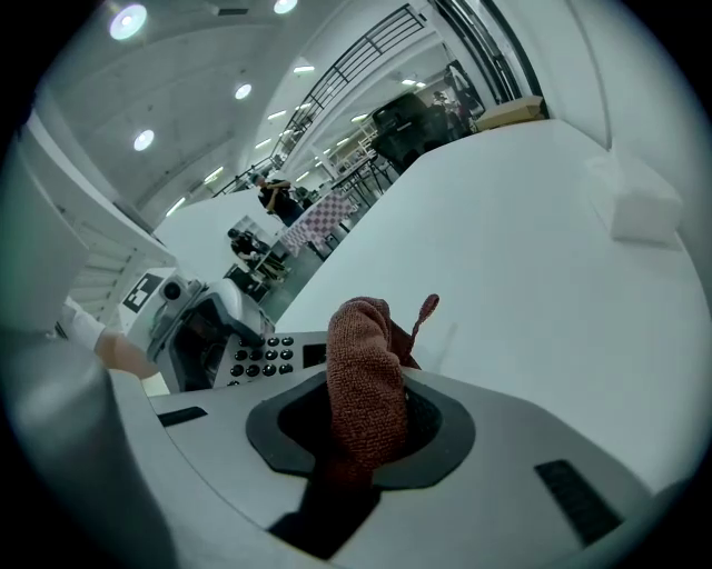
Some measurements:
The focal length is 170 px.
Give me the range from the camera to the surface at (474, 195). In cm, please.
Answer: It's about 25 centimetres away.
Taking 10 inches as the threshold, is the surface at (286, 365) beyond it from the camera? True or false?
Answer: false
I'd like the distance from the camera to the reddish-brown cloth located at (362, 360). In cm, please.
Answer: The reddish-brown cloth located at (362, 360) sits about 7 centimetres away.
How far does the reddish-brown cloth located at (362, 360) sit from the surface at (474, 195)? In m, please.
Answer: About 0.32 metres apart.
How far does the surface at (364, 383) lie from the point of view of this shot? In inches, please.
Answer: It's 3 inches away.
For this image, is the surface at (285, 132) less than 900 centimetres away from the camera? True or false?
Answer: true
